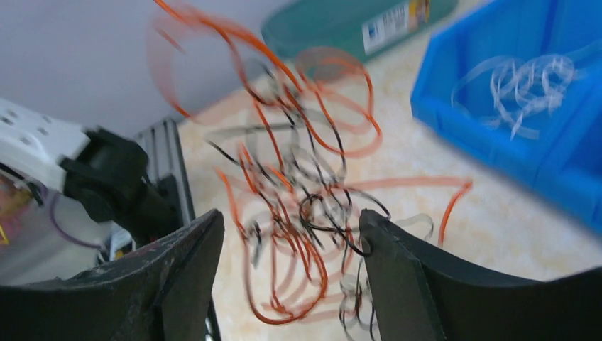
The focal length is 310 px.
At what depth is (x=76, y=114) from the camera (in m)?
0.60

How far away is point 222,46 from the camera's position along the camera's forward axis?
2.080 feet

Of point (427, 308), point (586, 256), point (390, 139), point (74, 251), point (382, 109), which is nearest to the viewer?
point (427, 308)

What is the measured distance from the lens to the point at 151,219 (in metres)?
0.40

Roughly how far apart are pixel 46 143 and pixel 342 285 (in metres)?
0.34

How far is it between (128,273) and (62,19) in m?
0.64

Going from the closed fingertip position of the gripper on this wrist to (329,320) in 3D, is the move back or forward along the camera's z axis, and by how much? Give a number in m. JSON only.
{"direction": "forward", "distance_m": 0.129}

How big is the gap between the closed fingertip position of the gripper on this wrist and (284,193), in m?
0.25

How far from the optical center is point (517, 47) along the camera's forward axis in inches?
14.33

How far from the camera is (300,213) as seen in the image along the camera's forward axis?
1.213 ft

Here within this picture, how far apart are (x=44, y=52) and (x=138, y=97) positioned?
6.31 inches

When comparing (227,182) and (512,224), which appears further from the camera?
(227,182)

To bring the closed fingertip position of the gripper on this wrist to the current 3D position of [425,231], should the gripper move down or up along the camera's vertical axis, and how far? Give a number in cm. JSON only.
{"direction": "down", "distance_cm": 3.7}

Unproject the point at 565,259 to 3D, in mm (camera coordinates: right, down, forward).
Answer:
(212, 70, 243)

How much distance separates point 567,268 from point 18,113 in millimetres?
531

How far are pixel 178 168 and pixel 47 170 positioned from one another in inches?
8.67

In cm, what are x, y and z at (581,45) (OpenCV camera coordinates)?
(33.8, -15.4, 36.6)

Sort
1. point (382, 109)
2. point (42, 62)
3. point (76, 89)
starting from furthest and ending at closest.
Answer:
point (76, 89)
point (42, 62)
point (382, 109)

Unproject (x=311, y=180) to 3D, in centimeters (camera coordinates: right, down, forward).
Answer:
(1.3, 1.1, 40.0)

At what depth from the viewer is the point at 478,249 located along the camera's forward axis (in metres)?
0.27

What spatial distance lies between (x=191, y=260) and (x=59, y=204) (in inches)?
25.40

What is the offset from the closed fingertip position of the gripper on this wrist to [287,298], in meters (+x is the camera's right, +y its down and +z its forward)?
(-0.009, 0.105, 0.156)

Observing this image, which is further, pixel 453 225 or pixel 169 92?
pixel 169 92

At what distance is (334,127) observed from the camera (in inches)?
17.91

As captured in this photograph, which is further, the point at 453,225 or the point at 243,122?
the point at 243,122

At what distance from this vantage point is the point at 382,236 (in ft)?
0.37

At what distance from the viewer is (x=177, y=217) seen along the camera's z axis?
1.438ft
